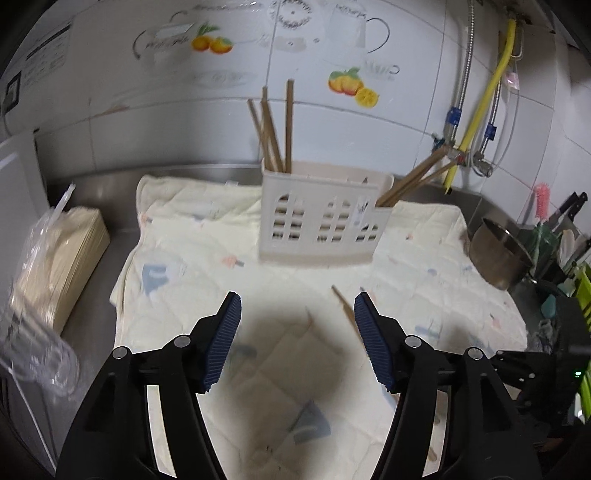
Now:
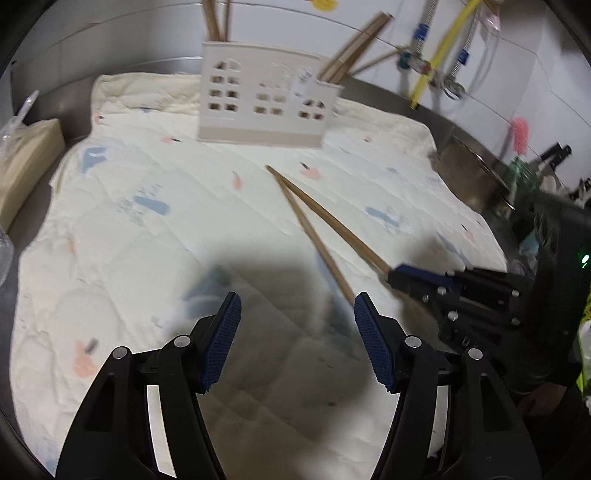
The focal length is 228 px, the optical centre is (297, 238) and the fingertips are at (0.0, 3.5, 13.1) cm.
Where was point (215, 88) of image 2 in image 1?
[279, 219]
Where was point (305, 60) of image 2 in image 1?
[364, 191]
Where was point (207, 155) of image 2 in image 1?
[272, 283]
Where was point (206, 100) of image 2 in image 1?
[270, 229]
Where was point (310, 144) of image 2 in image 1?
[364, 261]
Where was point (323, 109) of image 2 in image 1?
[377, 230]
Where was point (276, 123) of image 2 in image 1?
[335, 248]
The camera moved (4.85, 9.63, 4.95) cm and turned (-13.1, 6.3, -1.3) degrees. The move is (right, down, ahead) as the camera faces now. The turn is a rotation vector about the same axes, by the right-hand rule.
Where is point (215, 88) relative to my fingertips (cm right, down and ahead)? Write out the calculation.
In image 1: (279, 219)
Lens distortion: too large to triangulate
Estimated depth ≈ 22.6 cm
Right of the camera ≈ -10.2 cm
Down from the camera ≈ -18.7 cm
From the fingertips = (right, down, depth) − fingertips = (-10.2, -18.7, 22.6) − (0.0, 3.5, 13.1) = (-10.2, -22.2, 9.5) cm
Would the fingertips close on that exact spot? no
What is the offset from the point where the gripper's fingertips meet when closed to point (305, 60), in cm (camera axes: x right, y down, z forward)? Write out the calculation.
In image 1: (364, 191)
Lens distortion: too large to triangulate
Estimated depth ≈ 21.5 cm
Right of the camera ≈ 0.9 cm
Down from the camera ≈ -21.7 cm
From the fingertips = (right, down, depth) − fingertips = (0.9, -21.7, 21.5) − (0.0, 3.5, 13.1) = (0.9, -25.2, 8.4) cm
Would the fingertips close on that exact spot? no
